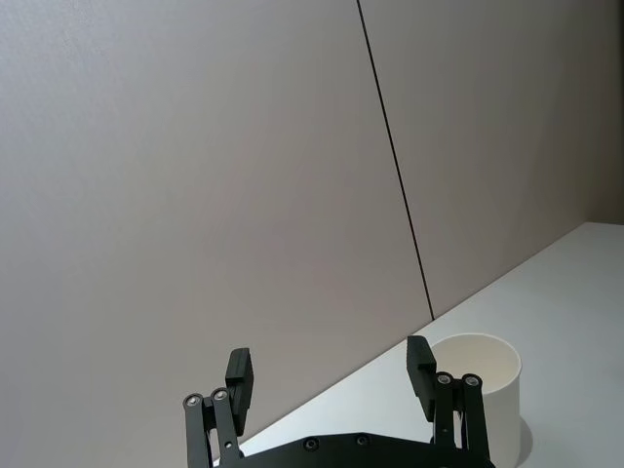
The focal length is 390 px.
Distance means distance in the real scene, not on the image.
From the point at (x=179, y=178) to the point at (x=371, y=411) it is 36.7cm.
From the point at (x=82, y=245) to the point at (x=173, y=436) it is 24.7cm.
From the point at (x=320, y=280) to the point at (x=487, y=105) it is 39.2cm.
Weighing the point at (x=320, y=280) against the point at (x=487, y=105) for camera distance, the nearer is the point at (x=320, y=280).
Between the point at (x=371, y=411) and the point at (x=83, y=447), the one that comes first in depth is the point at (x=83, y=447).
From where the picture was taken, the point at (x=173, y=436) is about 44.9cm away.
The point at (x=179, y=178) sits 41.8cm from the camera.
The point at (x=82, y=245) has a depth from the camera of 38.1cm.
